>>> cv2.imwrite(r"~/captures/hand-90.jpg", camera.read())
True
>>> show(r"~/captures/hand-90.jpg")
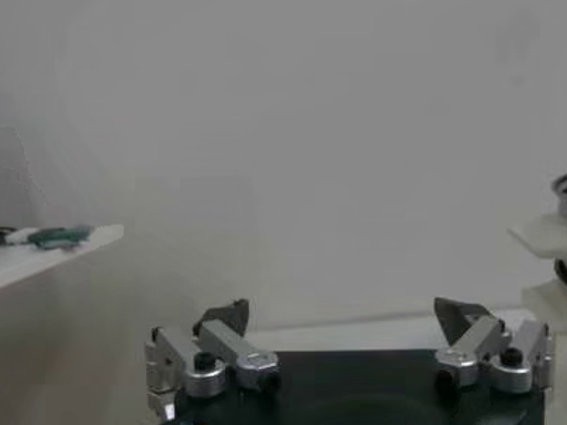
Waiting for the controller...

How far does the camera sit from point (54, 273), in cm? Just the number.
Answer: 82.3
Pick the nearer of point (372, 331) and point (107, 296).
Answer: point (372, 331)
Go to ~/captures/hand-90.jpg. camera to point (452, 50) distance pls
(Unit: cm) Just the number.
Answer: 61.3
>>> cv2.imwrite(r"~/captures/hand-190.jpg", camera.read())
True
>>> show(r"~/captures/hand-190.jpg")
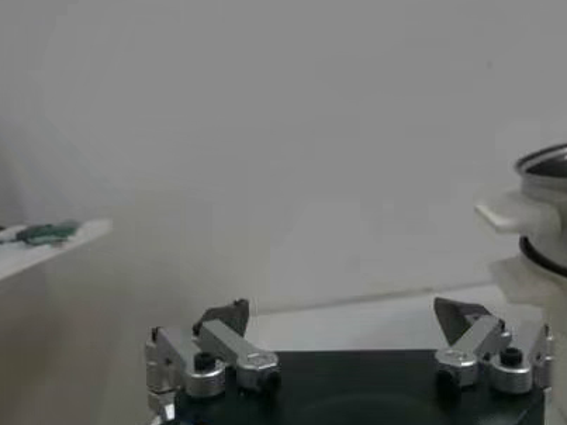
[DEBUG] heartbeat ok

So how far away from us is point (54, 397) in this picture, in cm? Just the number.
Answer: 90.0
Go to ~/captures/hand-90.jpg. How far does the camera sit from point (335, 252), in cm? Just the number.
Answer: 71.2
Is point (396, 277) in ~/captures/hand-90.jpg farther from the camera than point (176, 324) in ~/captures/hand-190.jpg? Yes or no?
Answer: No
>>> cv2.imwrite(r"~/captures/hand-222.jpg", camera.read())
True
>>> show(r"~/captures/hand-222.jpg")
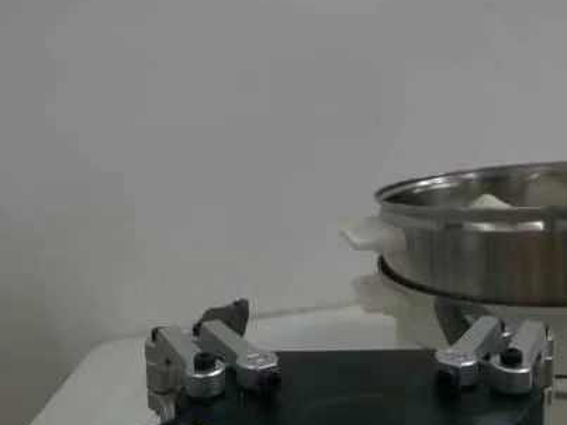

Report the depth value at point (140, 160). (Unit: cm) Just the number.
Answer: 72.6
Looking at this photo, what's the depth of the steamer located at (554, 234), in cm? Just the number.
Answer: 30.2
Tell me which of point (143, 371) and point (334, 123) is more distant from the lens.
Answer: point (334, 123)
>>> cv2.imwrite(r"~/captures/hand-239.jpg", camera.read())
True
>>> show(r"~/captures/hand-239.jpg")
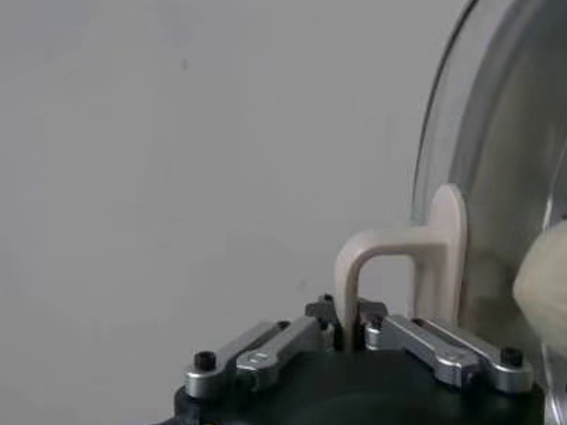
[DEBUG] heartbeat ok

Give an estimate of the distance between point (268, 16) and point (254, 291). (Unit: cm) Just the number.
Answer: 29.3
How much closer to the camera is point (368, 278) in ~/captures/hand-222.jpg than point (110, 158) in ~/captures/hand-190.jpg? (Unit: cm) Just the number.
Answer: 29.7
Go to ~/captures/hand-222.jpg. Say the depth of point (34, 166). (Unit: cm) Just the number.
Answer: 71.9
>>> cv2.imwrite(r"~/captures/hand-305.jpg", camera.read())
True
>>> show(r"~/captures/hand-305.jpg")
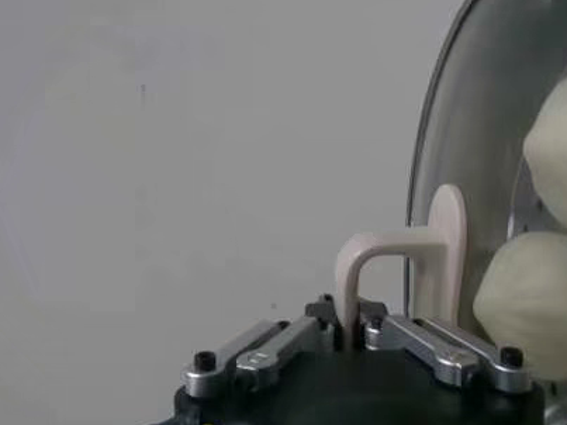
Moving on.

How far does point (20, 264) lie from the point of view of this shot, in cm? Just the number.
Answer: 50.0
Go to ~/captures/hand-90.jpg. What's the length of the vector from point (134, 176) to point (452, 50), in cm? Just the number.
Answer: 51.6
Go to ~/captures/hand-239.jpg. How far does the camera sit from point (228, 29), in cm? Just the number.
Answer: 47.7
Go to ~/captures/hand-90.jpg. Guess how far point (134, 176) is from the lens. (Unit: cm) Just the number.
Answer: 75.3
